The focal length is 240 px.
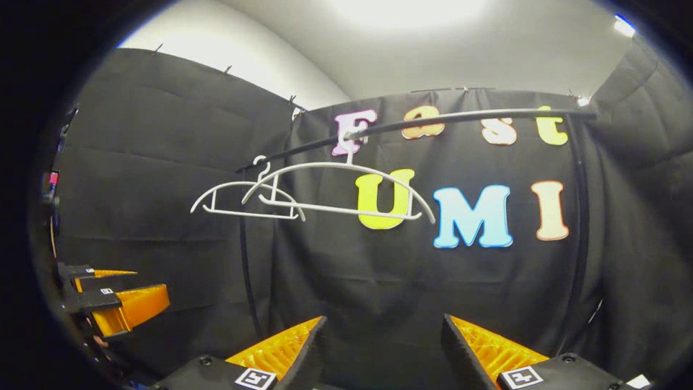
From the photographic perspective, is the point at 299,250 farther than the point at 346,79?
No

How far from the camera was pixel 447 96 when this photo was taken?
3.729 feet

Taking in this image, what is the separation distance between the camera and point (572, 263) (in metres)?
0.574

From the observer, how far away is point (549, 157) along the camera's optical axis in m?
0.763

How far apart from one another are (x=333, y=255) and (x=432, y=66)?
111.55 inches

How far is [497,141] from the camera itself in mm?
913

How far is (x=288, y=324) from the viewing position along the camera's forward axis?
1048 millimetres

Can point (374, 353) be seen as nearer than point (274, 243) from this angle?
Yes

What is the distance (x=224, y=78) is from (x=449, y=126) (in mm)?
1366

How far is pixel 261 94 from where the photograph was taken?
1355 millimetres

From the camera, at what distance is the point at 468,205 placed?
34.60 inches

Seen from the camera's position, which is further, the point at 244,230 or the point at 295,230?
the point at 295,230

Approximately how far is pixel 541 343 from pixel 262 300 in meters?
1.418

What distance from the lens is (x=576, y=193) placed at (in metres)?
0.652

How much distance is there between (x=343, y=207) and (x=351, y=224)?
111 mm

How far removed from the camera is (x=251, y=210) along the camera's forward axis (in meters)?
1.247

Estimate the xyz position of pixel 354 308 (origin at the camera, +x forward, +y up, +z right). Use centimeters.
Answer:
(94.5, -58.6, 2.2)

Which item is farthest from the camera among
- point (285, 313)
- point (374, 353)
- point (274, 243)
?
point (274, 243)

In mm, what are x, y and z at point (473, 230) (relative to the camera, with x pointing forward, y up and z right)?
(835, -158, 519)

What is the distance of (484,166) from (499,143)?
0.172 meters

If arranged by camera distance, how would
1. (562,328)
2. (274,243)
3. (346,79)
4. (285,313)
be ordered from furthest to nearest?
(346,79) → (274,243) → (285,313) → (562,328)

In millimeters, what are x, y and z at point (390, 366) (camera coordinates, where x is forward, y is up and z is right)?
(774, -893, 168)

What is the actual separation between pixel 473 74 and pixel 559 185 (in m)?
2.467
